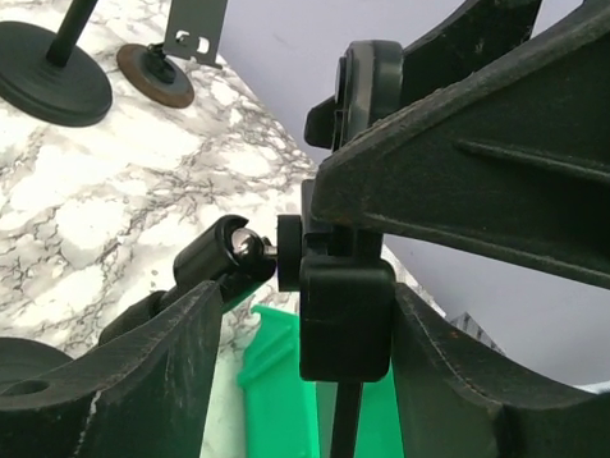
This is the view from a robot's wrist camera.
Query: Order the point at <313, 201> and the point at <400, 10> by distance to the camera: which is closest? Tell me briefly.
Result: That would be the point at <313, 201>.
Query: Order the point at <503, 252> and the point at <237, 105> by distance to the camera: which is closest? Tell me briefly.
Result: That would be the point at <503, 252>.
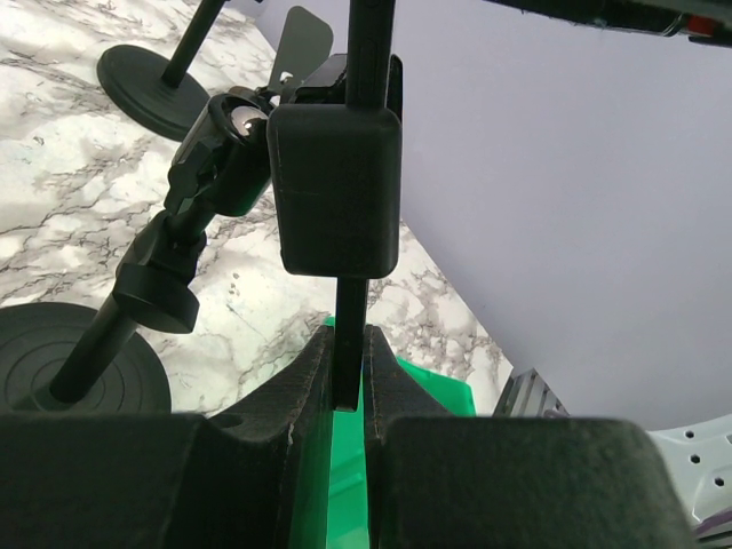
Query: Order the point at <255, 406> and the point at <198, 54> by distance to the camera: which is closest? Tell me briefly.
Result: That would be the point at <255, 406>.
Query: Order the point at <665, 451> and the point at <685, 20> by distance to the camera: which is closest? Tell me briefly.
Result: That would be the point at <685, 20>.
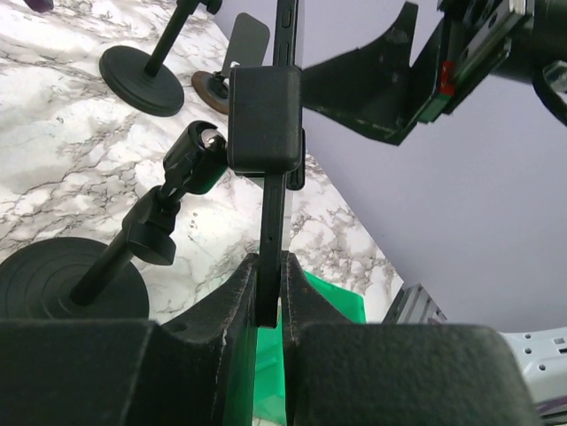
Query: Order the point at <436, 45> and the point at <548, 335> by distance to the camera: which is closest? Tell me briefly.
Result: That would be the point at <436, 45>.
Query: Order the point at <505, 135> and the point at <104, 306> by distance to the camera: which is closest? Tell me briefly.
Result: That would be the point at <104, 306>.
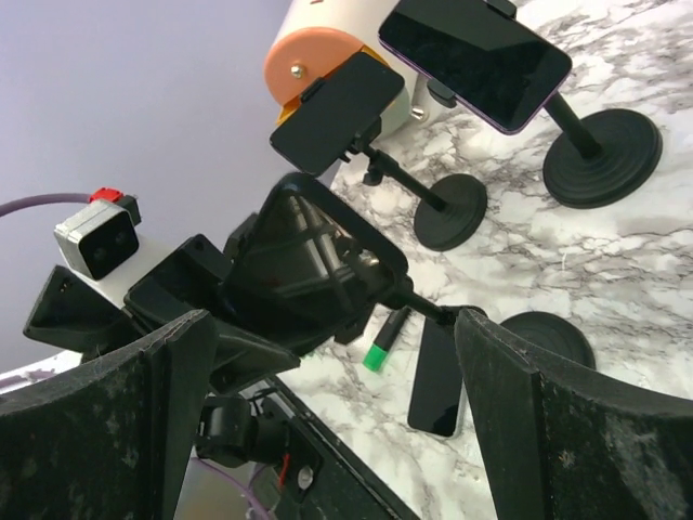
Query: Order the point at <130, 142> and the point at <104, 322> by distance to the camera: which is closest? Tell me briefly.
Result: That would be the point at <104, 322>.
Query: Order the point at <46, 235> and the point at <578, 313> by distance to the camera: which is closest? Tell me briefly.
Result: That would be the point at <578, 313>.
